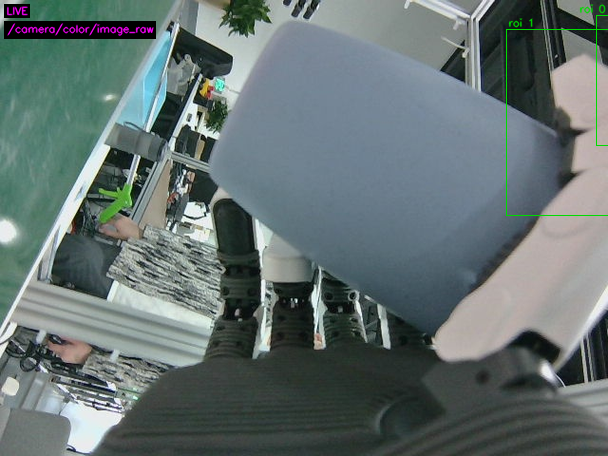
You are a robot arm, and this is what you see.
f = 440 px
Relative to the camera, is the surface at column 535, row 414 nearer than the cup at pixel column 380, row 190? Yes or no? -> yes
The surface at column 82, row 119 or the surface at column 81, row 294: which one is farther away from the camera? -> surface at column 81, row 294
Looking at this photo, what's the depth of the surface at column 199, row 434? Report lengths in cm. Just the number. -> 9.2
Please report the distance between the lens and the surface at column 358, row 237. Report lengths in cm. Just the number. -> 10.3
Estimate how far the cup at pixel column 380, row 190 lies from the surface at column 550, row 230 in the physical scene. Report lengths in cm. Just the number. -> 3.4
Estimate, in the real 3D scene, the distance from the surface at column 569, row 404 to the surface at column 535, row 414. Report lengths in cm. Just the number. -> 0.8
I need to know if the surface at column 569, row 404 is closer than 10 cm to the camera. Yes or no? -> yes
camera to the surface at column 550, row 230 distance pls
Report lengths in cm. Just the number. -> 7.8
